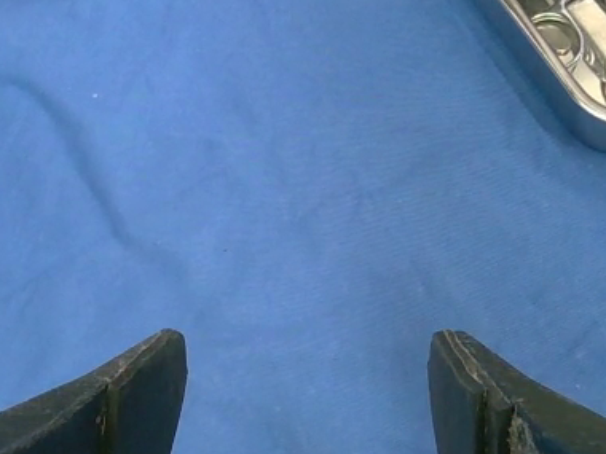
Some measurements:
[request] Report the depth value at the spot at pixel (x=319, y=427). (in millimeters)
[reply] 262 mm
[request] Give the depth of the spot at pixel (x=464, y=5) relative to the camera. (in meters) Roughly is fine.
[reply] 0.30 m
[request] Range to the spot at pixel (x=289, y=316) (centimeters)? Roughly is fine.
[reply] 28 cm
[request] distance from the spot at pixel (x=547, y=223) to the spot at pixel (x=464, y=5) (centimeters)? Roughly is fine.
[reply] 11 cm
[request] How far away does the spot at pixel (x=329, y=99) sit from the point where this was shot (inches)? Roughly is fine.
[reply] 12 in
